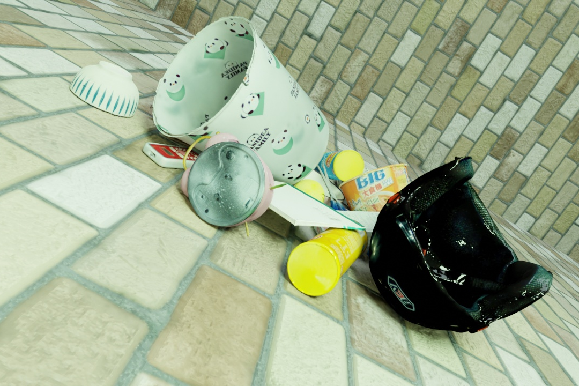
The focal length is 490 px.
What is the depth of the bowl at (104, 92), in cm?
88.4
